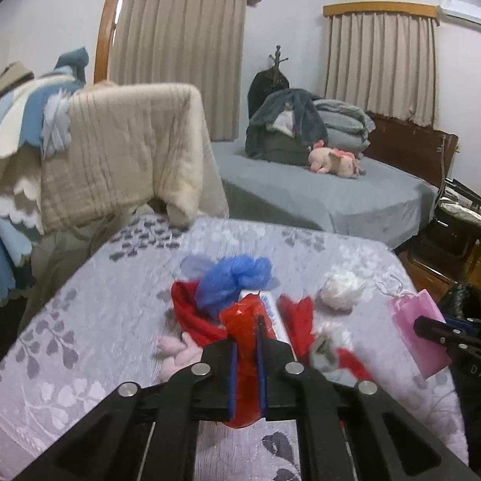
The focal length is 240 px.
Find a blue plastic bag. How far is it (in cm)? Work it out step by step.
Position in the image: (234, 274)
Opposite edges: (196, 302), (268, 259)
Span in pixels = √((268 - 196)² + (302 - 259)²) = 84 px
True span ≈ 9.3 cm
Distance = focal length · true span / span in pixels = 240 · 9.3 / 84 = 26.6 cm
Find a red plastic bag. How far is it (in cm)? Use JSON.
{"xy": [242, 332], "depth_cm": 10.1}
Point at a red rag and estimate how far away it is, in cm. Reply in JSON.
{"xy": [195, 321], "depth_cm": 23.1}
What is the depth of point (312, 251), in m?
0.418
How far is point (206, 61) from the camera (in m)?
1.827
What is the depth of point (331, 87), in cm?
218.2
